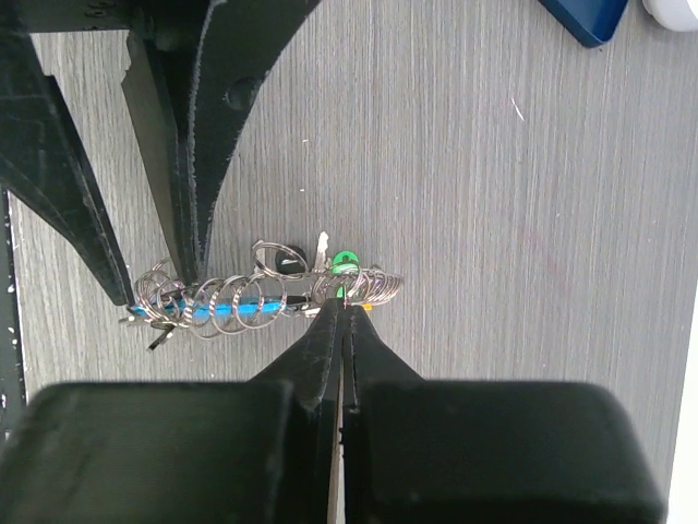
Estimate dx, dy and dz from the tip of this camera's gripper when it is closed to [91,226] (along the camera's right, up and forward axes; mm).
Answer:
(-61, 27, -45)

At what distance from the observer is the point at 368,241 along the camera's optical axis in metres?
0.33

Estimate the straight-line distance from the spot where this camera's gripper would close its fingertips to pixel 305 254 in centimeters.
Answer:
16.7

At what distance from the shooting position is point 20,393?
0.820ft

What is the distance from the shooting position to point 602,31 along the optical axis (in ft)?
1.31

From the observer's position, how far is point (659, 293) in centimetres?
49.9

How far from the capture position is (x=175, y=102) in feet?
0.31

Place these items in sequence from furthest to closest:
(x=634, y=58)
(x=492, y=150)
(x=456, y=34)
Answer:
(x=634, y=58)
(x=492, y=150)
(x=456, y=34)

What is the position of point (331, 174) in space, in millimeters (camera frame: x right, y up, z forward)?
(-14, 64, 312)

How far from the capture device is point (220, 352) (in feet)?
0.97

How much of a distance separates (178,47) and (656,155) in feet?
1.75

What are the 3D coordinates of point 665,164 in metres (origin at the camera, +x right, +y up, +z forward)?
(0.353, 0.109, 0.473)

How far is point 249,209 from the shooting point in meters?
0.29

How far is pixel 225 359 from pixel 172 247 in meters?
0.18

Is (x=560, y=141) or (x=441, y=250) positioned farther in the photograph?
(x=560, y=141)

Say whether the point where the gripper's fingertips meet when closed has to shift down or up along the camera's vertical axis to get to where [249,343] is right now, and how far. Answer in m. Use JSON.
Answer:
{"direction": "down", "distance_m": 0.040}

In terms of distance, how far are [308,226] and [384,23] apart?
0.526 feet

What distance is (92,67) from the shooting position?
0.24m

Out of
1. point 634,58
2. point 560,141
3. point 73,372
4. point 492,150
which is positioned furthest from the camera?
point 634,58

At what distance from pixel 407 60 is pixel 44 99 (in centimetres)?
29.3

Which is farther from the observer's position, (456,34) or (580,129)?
(580,129)

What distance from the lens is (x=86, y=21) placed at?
115mm

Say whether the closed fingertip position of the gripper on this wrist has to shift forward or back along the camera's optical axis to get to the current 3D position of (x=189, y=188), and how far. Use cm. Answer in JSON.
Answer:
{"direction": "back", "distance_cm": 3.7}

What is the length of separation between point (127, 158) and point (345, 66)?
160 mm

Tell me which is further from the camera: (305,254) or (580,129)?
(580,129)

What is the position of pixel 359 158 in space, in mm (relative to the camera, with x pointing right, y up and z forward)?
(6, 77, 320)

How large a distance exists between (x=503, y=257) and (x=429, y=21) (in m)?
0.21
